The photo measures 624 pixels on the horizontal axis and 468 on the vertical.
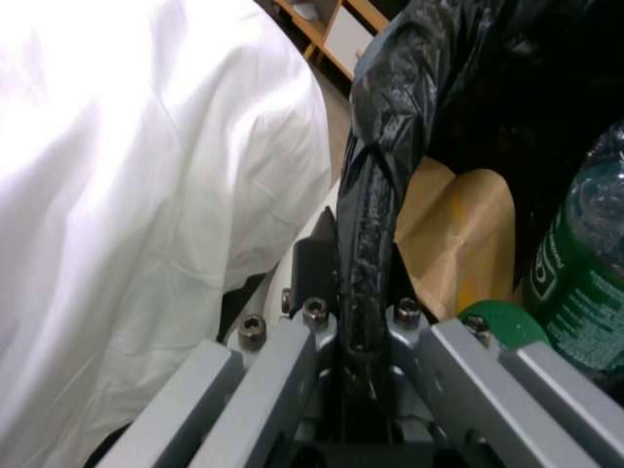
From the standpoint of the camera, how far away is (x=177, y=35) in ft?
0.699

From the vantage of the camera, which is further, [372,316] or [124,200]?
[124,200]

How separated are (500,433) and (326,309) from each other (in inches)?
1.98

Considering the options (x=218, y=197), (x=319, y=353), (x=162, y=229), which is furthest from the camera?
(x=218, y=197)

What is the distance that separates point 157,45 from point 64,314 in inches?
4.99

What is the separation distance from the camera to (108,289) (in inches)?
6.43

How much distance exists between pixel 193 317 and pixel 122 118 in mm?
123

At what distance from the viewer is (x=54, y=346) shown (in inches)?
5.59

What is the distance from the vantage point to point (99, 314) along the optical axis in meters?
0.164

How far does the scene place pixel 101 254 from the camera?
0.154 metres

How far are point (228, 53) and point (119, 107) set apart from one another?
105 millimetres

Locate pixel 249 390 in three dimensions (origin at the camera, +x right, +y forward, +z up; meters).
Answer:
(-0.014, 0.071, -0.026)

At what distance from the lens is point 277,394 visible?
7.0 centimetres

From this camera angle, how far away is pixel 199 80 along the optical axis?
0.214 meters

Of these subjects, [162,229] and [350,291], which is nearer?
[350,291]

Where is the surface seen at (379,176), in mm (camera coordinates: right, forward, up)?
(23, 105, 14)

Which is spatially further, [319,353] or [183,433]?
[319,353]

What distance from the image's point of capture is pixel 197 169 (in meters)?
0.215

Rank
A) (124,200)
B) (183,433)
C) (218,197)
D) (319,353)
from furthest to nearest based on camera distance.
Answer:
1. (218,197)
2. (124,200)
3. (319,353)
4. (183,433)

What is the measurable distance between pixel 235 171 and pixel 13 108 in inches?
5.26

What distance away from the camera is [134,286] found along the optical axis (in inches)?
7.28

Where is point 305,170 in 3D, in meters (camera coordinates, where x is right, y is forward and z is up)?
(-0.007, 0.378, 0.057)

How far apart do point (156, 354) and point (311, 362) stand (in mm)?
183
